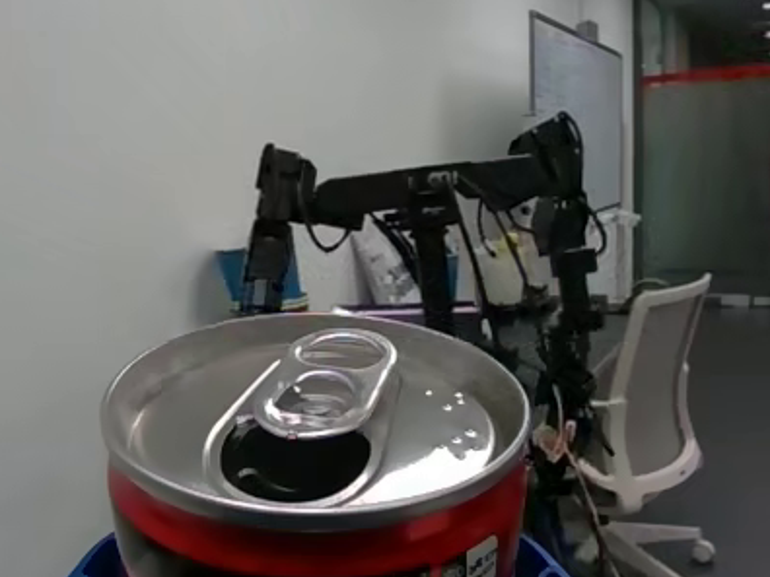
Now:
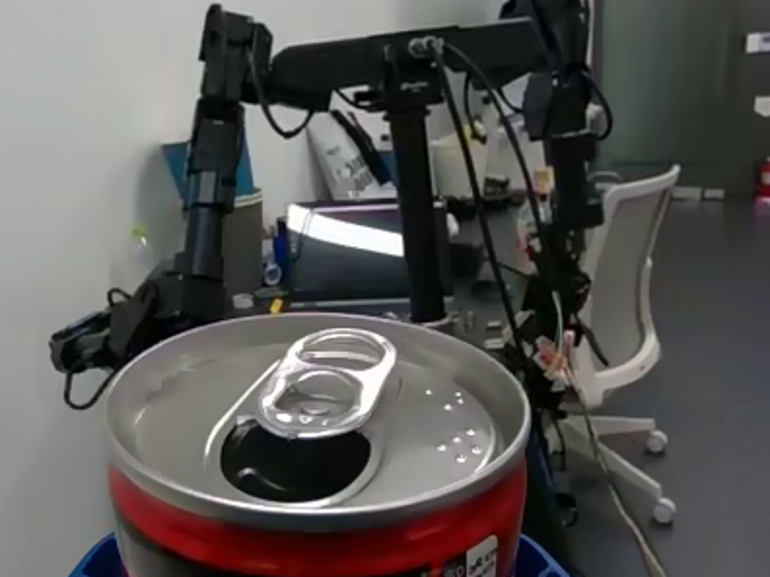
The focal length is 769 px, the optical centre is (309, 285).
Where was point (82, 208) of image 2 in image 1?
[143, 309]
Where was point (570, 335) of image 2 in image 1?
[572, 425]
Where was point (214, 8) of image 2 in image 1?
[268, 147]
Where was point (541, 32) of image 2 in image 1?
[543, 165]
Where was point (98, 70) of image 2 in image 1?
[162, 186]
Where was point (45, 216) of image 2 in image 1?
[110, 316]
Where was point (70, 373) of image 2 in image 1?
hidden
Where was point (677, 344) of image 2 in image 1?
[725, 453]
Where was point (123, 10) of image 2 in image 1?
[186, 133]
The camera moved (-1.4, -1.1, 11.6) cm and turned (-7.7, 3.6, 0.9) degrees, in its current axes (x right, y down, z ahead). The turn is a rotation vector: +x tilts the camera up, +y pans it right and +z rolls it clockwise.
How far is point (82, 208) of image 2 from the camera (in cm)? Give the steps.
Same point in image 1: (143, 309)
Lens distortion: small
Without the rotation = (143, 309) rotated by (7.7, -3.6, -0.9) degrees = (90, 208)
Parallax in x = 90 - 82 = 8 px, too small to triangulate
Estimated depth ≈ 159.4 cm
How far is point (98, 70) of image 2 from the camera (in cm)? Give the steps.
Same point in image 1: (162, 186)
Lens distortion: small
Without the rotation = (162, 186) rotated by (7.7, -3.6, -0.9) degrees = (104, 79)
Parallax in y = 79 - 70 = 9 px, too small to triangulate
Estimated depth ≈ 159.7 cm
